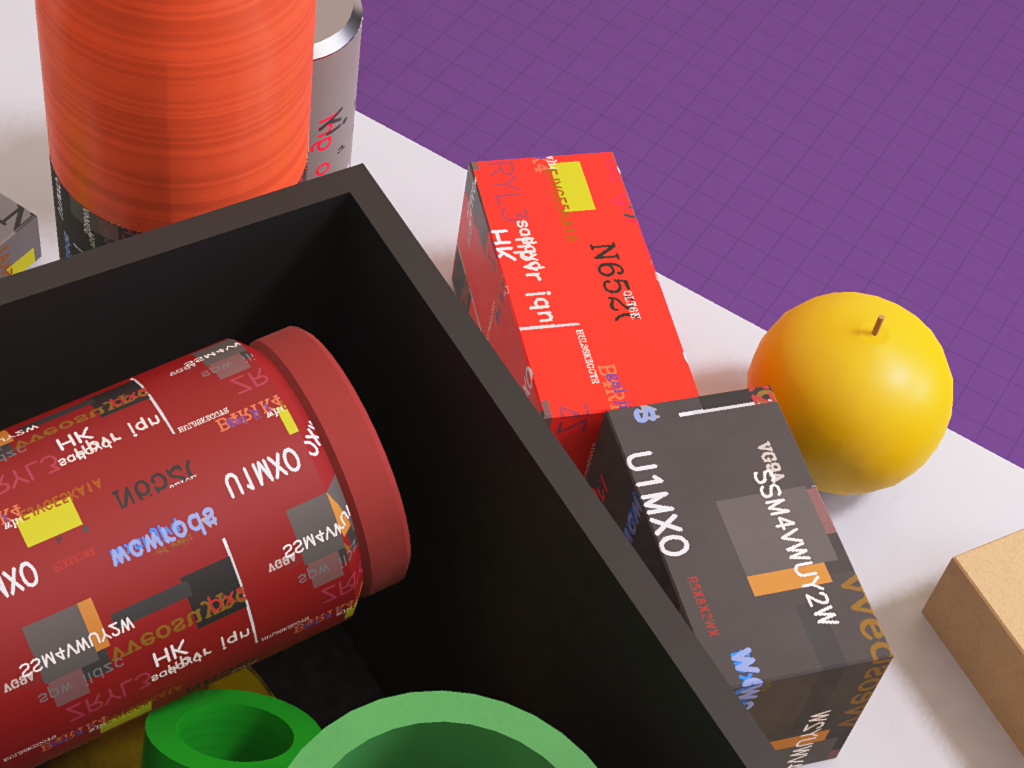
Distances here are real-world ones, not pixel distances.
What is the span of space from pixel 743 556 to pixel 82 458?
0.268m

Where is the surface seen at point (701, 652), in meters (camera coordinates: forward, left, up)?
(0.464, -0.047, -0.067)

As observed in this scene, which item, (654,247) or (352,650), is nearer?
(352,650)

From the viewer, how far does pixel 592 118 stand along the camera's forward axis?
77.96 inches

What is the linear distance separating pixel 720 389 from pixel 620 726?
1.048 feet

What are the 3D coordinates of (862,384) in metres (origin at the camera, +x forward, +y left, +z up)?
(0.722, -0.136, 0.000)

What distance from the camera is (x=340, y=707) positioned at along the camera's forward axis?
2.246 feet

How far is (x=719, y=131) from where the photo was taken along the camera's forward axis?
78.44 inches

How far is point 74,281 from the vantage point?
0.513 meters

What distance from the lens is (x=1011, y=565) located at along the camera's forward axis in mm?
714

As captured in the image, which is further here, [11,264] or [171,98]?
[11,264]

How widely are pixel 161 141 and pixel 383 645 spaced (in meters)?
0.202

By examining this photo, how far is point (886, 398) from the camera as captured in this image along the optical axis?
72.2cm

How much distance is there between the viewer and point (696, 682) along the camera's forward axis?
0.459m

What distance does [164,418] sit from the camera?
48.3 cm

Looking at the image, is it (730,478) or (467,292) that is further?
(467,292)

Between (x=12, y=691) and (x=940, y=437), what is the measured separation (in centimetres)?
41.5
